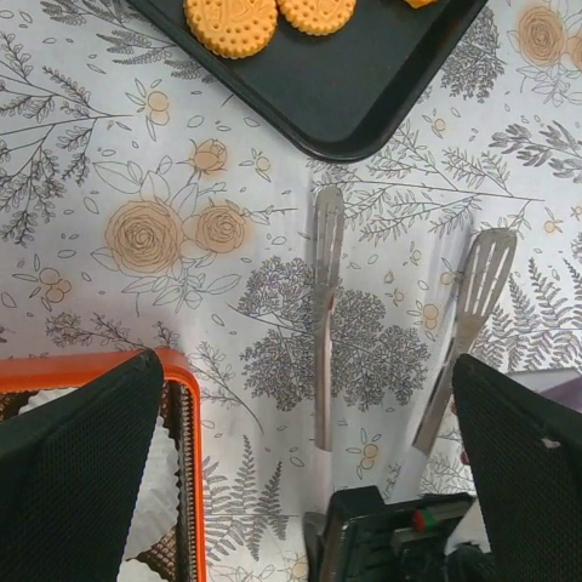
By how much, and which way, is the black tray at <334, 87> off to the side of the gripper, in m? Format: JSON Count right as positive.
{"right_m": 0.012}
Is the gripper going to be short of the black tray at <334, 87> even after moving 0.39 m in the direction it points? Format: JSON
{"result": false}
